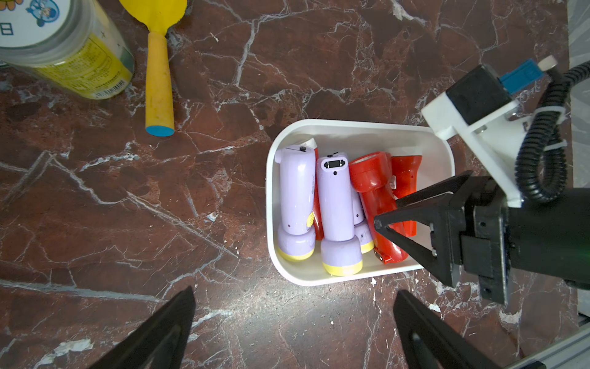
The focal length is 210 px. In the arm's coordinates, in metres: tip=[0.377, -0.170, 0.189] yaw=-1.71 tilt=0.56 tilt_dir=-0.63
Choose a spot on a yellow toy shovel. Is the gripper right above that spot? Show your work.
Yellow toy shovel: at (157, 80)
Spot straight below the gripper: (254, 229)
Offset right in the picture ≈ -0.101 m
Offset up in the picture ≈ 0.152 m
Picture right, in the arm's axes = (cos(yaw), sin(yaw)) = (cos(-1.71), sin(-1.71)) = (-0.139, -0.990)
Picture up, in the arm's axes = (-sin(yaw), cos(yaw)) = (0.990, -0.139)
Move = offset right × picture right + offset up × picture up = -0.101 × (-0.139, -0.990) + 0.152 × (0.990, -0.139) = (0.165, 0.079) m
New position = tip + move = (0.377, -0.170) + (0.165, 0.079) = (0.542, -0.091) m
Distance to move = √(0.165² + 0.079²) = 0.183 m
Lined up (within 0.02 m)? 0.183 ≥ 0.02, so no
